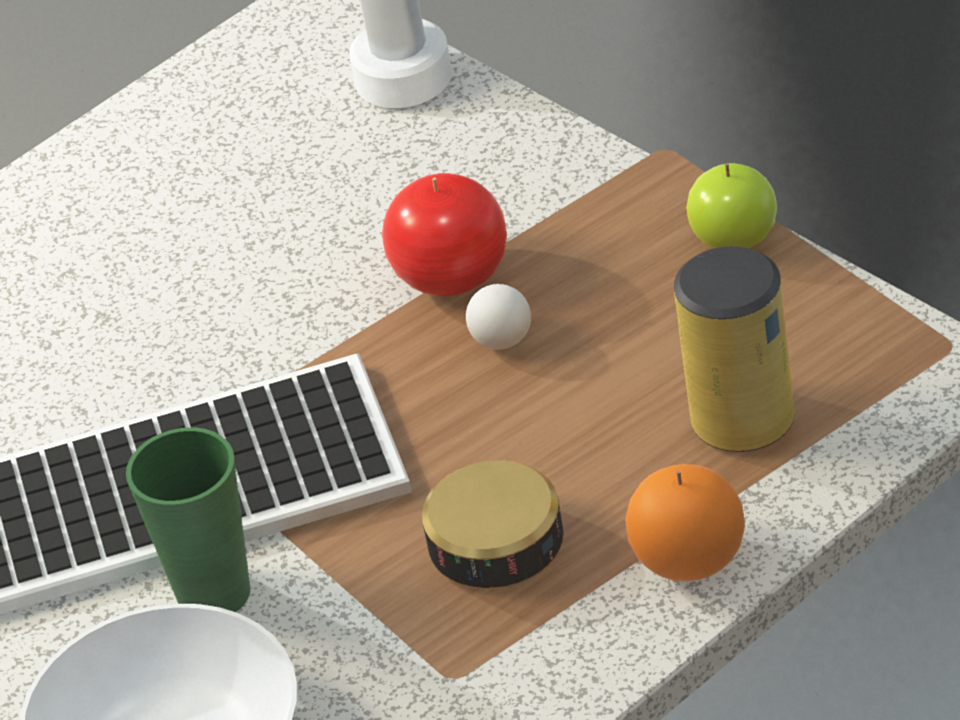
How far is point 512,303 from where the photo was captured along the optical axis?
7.707 feet

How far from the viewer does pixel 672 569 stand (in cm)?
216.5

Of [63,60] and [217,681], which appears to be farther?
[63,60]

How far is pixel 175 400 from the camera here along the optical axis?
93.74 inches

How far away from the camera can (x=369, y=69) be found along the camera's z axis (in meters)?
2.56

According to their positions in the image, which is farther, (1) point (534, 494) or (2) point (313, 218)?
(2) point (313, 218)

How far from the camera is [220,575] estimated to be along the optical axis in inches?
86.60

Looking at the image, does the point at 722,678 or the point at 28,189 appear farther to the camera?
the point at 722,678

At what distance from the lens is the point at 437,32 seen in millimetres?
2580

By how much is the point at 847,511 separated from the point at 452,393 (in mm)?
285

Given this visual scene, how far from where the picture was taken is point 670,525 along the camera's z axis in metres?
2.15

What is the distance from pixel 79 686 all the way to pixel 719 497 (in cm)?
40.2

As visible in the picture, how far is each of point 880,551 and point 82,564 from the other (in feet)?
3.32

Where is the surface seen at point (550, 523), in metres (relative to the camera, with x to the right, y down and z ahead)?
(0.043, 0.100, 2.205)

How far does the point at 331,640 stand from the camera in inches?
86.66

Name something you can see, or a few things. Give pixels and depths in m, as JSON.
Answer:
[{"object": "cup", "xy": [193, 515], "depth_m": 2.154}, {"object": "ball", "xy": [498, 316], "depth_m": 2.345}]

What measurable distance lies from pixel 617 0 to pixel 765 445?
1.50m

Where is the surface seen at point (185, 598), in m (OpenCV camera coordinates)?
(-0.181, 0.147, 2.216)
